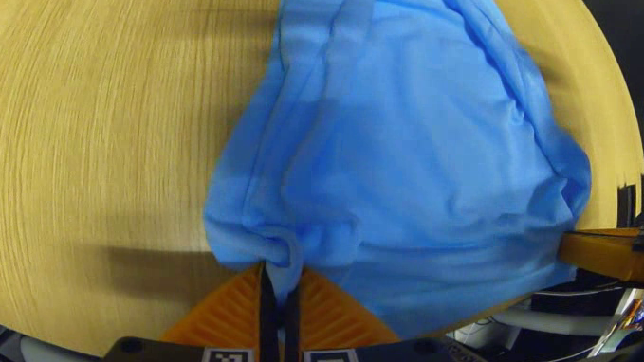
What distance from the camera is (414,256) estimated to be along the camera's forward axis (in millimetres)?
167

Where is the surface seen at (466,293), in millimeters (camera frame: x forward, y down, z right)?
(173, 86, 96)

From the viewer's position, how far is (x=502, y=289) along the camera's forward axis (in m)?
0.179

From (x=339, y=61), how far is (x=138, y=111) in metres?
0.119

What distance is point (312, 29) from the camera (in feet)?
0.523

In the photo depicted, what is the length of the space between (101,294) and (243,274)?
85mm

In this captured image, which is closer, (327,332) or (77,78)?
(327,332)

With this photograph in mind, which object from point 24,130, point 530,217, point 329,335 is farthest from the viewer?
point 530,217

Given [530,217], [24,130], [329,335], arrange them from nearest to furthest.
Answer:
[329,335]
[24,130]
[530,217]

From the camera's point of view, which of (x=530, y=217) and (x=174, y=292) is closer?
(x=174, y=292)

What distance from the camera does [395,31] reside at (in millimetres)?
183

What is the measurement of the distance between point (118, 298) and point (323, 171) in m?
0.139

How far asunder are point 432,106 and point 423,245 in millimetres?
97

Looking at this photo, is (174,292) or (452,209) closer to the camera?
(174,292)

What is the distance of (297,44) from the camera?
0.513 feet

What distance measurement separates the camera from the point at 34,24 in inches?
4.66

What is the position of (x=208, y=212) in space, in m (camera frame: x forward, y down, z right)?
(0.141, 0.019, -0.055)

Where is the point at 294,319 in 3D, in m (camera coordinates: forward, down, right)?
(0.103, 0.060, -0.008)

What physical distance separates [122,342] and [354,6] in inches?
8.88

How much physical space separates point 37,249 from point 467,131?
0.924 ft

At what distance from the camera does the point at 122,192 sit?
134mm

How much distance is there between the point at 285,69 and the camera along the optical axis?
156mm

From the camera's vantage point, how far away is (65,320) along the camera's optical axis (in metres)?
0.114
